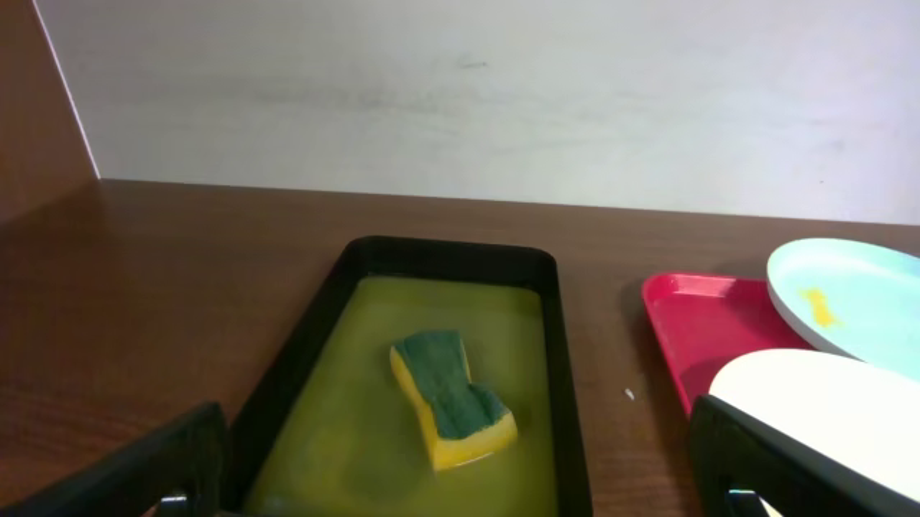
### Imagine the robot picked up the sponge and placed it at the red tray at column 716, row 322. Would it have moved the object closer to the camera or farther from the camera?
farther

### Sideways direction to move the gripper away from the red tray at column 716, row 322?
left

### fingertips to the right of the white plate at column 841, row 404? (yes/no)
no

### Where is the sponge relative to the white plate at column 841, row 404 in the image, left or right?
left

### Looking at the picture, is the red tray at column 716, row 322 down or up from the sponge? Just say which.
up

